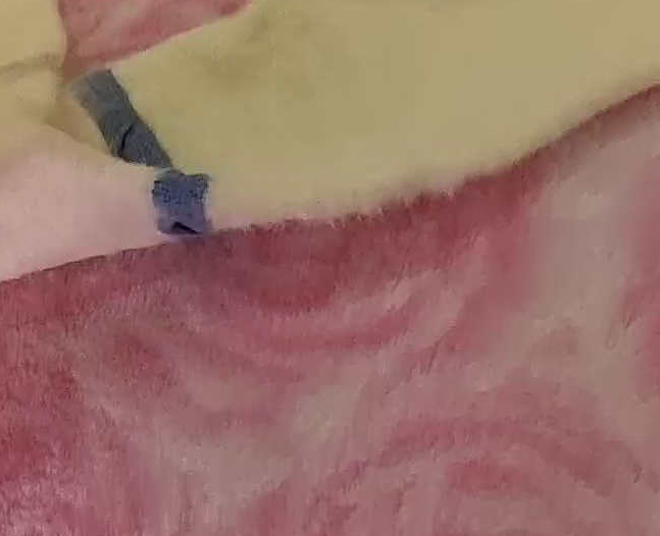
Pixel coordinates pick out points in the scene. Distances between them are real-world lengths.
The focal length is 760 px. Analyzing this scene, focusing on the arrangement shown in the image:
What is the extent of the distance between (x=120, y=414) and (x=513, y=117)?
0.487 feet

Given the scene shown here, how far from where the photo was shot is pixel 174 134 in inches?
9.84

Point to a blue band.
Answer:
(182, 201)

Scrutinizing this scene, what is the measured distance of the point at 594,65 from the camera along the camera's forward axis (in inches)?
8.81

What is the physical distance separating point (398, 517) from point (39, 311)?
0.471 ft

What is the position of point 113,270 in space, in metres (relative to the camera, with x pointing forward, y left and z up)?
(0.246, 0.072, 0.001)

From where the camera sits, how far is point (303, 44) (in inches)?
10.00

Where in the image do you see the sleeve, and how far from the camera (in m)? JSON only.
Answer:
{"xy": [498, 38], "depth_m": 0.237}

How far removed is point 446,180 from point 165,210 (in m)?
0.08

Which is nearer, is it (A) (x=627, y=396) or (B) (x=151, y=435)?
(A) (x=627, y=396)

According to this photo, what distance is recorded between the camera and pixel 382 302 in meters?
0.21

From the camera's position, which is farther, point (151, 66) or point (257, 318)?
point (151, 66)

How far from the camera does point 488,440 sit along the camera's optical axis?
7.43 inches

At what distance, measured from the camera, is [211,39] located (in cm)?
26.1

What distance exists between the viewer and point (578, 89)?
0.729 ft

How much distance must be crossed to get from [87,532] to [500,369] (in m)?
0.13

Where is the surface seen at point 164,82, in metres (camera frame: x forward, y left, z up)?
(0.258, 0.059, 0.066)

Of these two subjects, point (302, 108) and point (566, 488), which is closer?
point (566, 488)

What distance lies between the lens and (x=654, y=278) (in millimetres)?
193
